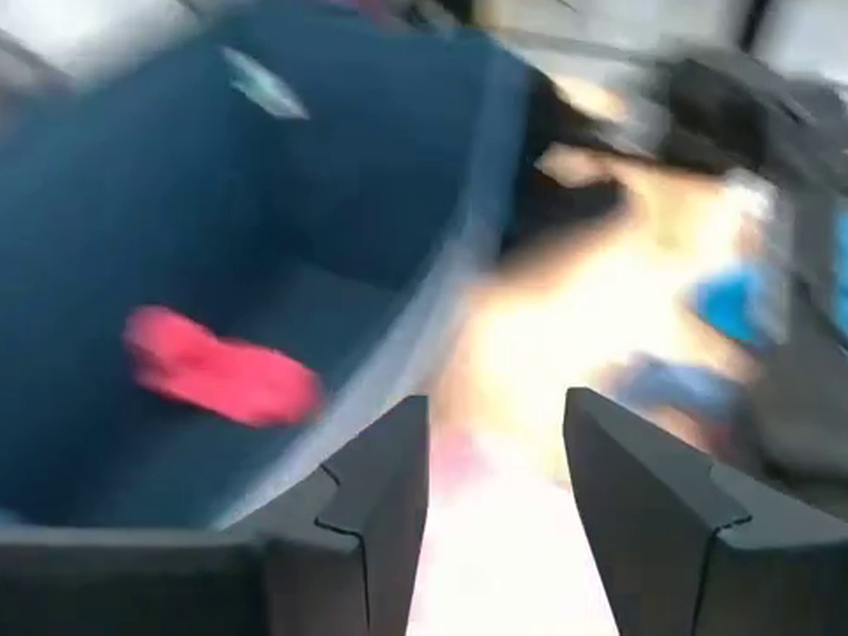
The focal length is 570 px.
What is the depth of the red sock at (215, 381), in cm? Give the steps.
True size ≈ 6.5 cm
Endpoints: (205, 410), (232, 339)
Apparent size = √((232 - 205)² + (410 - 339)²) = 76 px
Depth = focal length × true size / apparent size = 570 × 6.5 / 76 = 48.8 cm
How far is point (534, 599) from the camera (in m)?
0.40
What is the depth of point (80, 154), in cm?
37.6
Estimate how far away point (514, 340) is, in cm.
54.4
